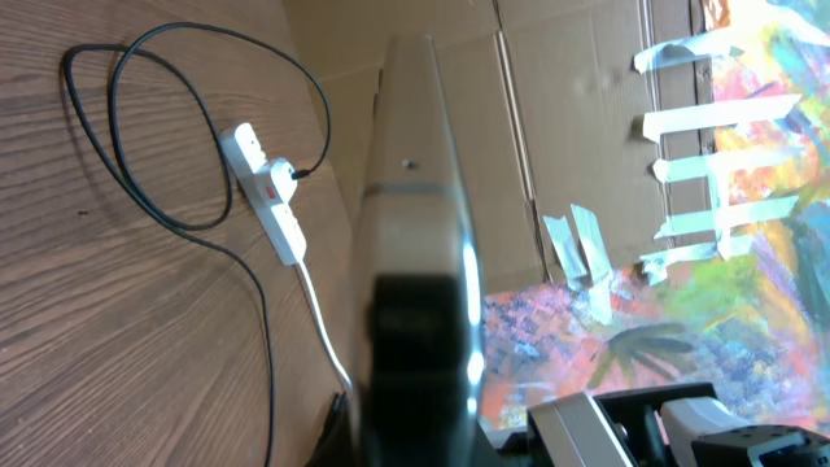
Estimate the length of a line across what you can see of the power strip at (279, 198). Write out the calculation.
Actual span ≈ 20.0 cm
Edges: (239, 125), (306, 248)
Apparent span = sqrt((306 - 239)^2 + (248 - 125)^2) = 140 px
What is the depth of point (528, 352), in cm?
114.2
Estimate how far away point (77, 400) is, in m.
0.272
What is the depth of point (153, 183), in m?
0.389
